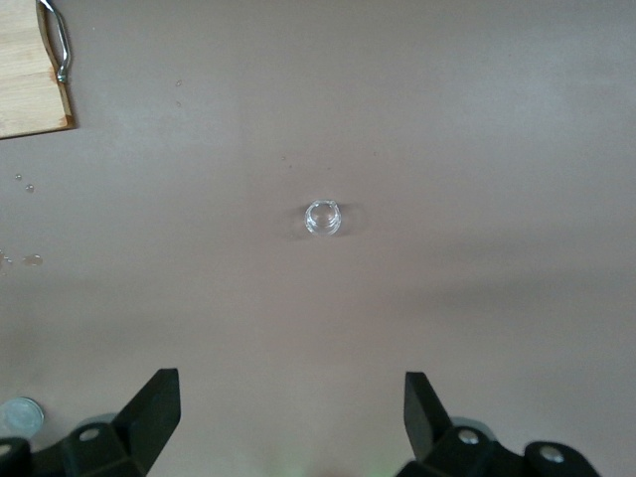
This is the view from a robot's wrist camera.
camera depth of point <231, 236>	0.58 m
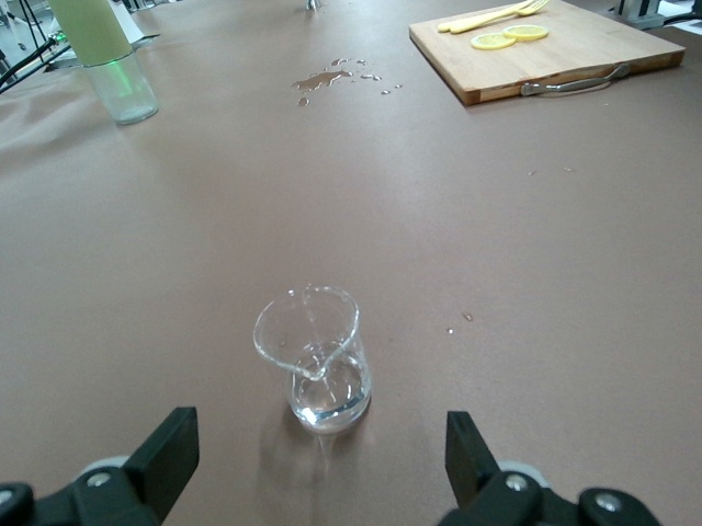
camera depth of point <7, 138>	0.66 m
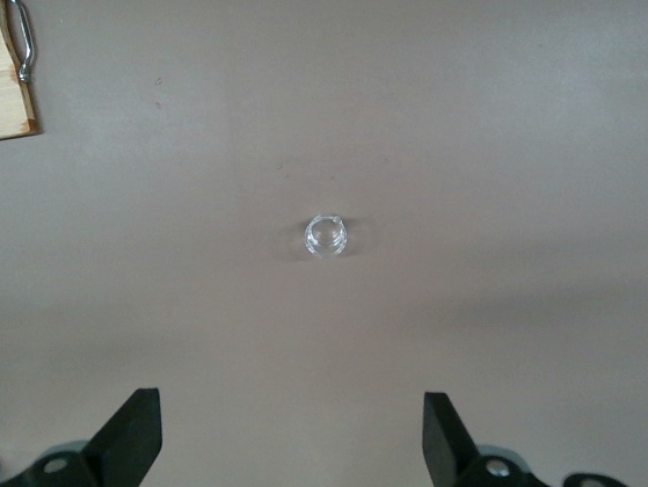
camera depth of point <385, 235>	0.58 m
